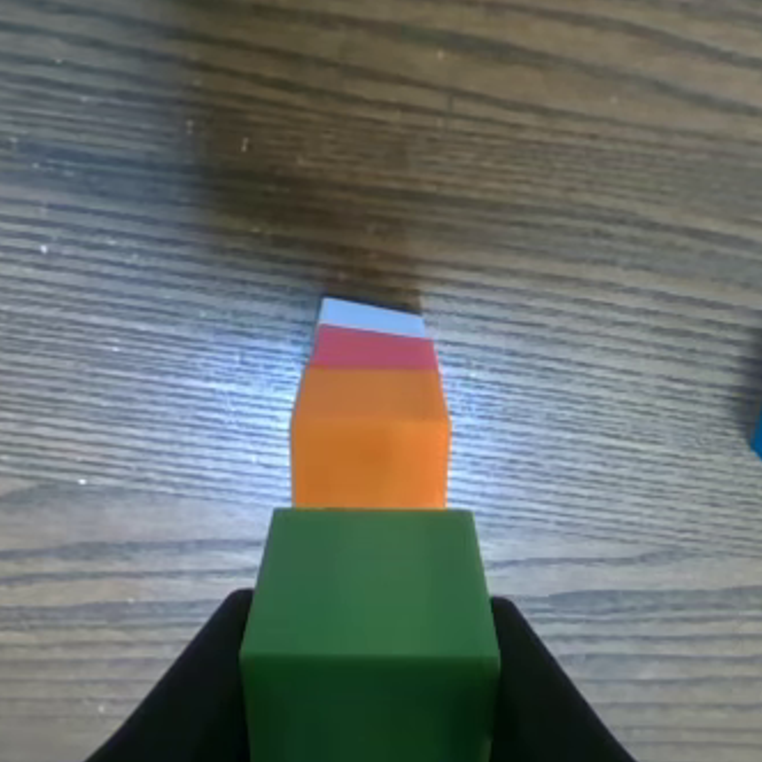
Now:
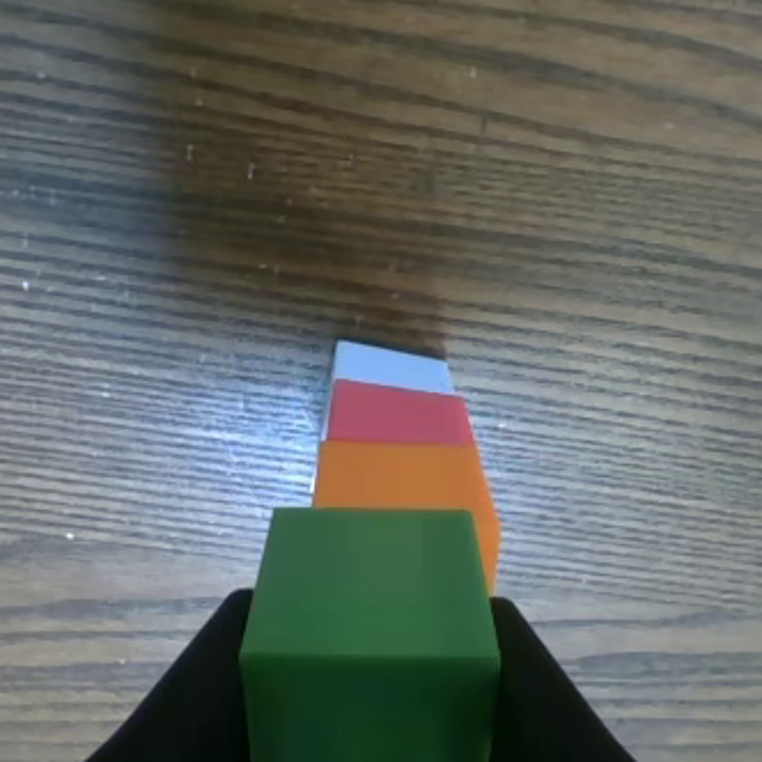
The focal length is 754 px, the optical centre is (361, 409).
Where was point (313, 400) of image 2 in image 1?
[302, 353]
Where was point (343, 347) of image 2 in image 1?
[327, 304]
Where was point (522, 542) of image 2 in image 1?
[493, 485]
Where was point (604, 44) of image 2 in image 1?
[555, 28]
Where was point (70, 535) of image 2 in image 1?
[82, 481]
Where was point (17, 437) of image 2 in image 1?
[35, 389]
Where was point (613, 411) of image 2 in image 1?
[574, 362]
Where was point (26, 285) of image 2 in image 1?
[44, 249]
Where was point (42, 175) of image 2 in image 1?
[59, 149]
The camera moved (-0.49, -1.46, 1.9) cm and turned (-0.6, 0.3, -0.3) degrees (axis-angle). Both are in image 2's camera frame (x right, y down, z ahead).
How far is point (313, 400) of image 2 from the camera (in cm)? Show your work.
Same point in image 1: (302, 353)
Lens distortion: small
Without the rotation = (302, 353) rotated by (0.6, -0.3, 0.3) degrees = (298, 345)
Disparity in y = 345 - 400 = -55 px
Pixels from centre = 345 - 409 = -64 px
Depth = (focal length × move down - pixels from centre × move ahead) / disparity = (754 × (-1.46) - (-64) × 1.9) / (-55) = (-1100.84 - (-121.6)) / (-55) = -979.24 / (-55) = 17.8 cm
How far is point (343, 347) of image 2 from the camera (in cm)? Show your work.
Same point in image 1: (327, 304)
Lens distortion: small
Without the rotation = (327, 304) rotated by (0.6, -0.3, 0.3) degrees = (324, 296)
Disparity in y = 296 - 347 = -51 px
Pixels from centre = 296 - 409 = -113 px
Depth = (focal length × move down - pixels from centre × move ahead) / disparity = (754 × (-1.46) - (-113) × 1.9) / (-51) = (-1100.84 - (-214.7)) / (-51) = -886.14 / (-51) = 17.4 cm
